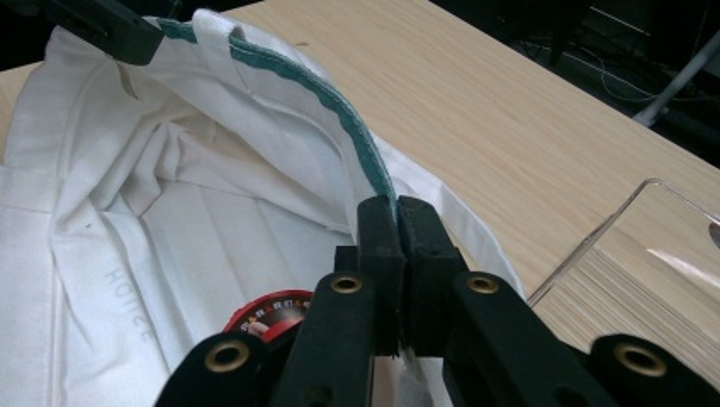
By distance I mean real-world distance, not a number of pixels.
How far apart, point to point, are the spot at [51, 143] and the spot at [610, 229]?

41.8 cm

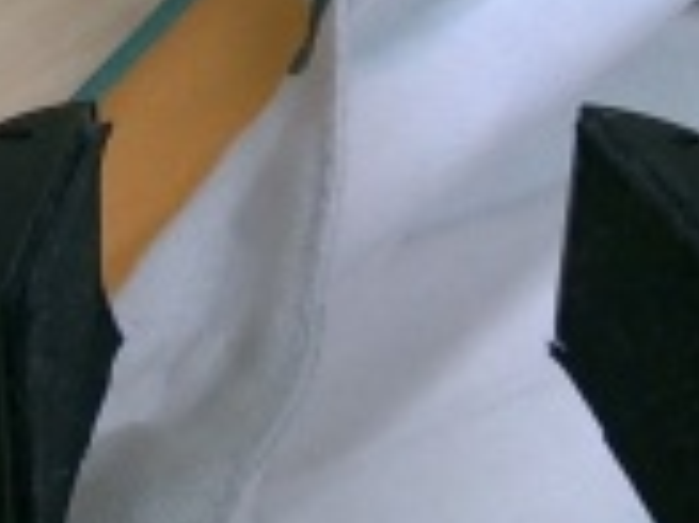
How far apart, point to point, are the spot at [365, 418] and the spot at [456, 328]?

2.6 cm

